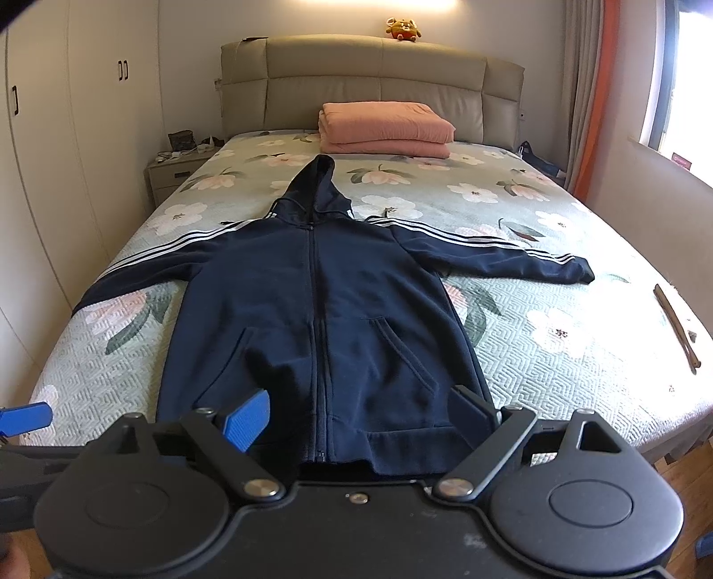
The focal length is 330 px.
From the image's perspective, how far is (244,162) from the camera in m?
1.218

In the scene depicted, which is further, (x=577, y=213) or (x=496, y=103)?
(x=496, y=103)

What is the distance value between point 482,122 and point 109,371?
2.210 m

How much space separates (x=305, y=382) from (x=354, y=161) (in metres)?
1.121

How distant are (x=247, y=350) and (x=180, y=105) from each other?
84.22 inches

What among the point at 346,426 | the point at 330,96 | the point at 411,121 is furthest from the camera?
the point at 330,96

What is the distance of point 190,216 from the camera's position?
2.702ft

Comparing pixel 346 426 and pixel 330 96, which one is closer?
pixel 346 426

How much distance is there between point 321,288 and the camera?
590mm

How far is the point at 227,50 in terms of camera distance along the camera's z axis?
134.9cm

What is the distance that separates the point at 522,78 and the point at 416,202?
1.620m

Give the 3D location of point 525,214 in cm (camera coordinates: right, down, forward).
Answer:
(55.2, -33.1, 99.0)

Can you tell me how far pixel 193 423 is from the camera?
0.082 meters

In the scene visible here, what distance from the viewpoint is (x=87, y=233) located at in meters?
1.157

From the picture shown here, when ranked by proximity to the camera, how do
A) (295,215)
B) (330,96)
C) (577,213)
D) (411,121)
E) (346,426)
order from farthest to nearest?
(330,96)
(411,121)
(577,213)
(295,215)
(346,426)

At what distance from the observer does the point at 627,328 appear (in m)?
0.580

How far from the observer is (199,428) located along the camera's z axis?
0.080m

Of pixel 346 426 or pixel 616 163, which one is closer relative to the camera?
pixel 346 426

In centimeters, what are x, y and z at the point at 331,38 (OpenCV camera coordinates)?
(-17.7, -158.0, 141.0)

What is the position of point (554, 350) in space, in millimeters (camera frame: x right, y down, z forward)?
(342, 67, 516)

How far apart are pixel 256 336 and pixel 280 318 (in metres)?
0.057

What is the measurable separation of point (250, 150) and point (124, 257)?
3.132 feet

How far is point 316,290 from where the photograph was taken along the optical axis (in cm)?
59.0
